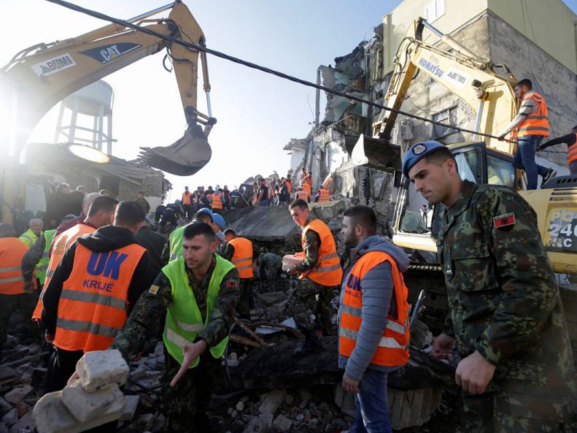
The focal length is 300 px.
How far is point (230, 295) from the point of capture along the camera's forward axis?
2.34 m

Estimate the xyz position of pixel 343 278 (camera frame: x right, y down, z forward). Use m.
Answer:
(0.41, 0.46, 2.20)

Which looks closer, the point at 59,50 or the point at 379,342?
the point at 379,342

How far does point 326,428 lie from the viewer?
2.88 m

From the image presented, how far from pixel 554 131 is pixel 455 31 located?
7043 millimetres

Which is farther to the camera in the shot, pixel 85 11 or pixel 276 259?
pixel 276 259

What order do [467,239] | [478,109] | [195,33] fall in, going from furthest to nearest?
1. [195,33]
2. [478,109]
3. [467,239]

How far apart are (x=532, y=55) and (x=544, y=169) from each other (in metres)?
15.8

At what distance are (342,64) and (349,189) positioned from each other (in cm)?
1183

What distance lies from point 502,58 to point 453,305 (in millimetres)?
17379

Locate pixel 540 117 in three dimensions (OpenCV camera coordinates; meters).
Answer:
(3.68, -1.44, 4.35)

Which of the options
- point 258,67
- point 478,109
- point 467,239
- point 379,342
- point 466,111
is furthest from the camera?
point 466,111

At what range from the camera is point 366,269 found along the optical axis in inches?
77.5

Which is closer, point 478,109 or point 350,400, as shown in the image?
point 350,400

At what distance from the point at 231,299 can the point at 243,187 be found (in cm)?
1427

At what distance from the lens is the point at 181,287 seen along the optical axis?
2247 mm

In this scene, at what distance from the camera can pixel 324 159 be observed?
22325mm

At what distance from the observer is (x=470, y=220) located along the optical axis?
57.9 inches

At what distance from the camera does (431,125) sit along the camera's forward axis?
50.8 ft

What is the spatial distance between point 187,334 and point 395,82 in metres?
7.58

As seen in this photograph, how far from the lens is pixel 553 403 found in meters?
1.28

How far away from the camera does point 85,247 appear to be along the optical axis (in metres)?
2.24

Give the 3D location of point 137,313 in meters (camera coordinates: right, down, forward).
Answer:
(-1.02, 0.66, 2.02)
